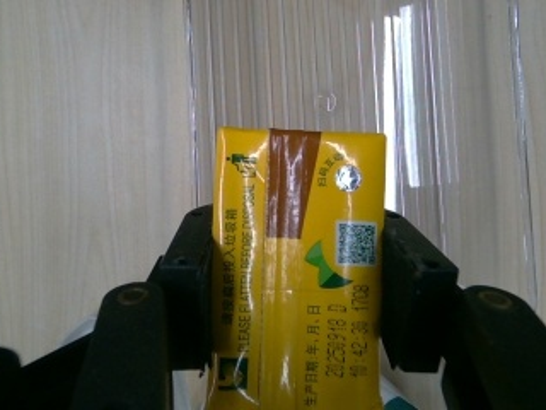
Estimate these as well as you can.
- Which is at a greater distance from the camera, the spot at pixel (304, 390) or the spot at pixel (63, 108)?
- Depth comparison of the spot at pixel (304, 390) and the spot at pixel (63, 108): the farther is the spot at pixel (63, 108).
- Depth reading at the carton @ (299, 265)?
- From where the picture was taken, the carton @ (299, 265) is about 7.1 cm away.
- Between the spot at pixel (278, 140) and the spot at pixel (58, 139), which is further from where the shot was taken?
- Comparing how far the spot at pixel (58, 139) and the spot at pixel (278, 140) are from the camera, the farther is the spot at pixel (58, 139).
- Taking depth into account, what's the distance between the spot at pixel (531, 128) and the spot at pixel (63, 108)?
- A straight line from the spot at pixel (531, 128) to the spot at pixel (63, 108) would be 31.6 cm long.
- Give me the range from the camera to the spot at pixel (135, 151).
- The depth at the spot at pixel (135, 151) is 24.3 cm.
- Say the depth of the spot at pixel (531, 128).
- Judging by eye, the spot at pixel (531, 128) is 25.9 cm from the camera.
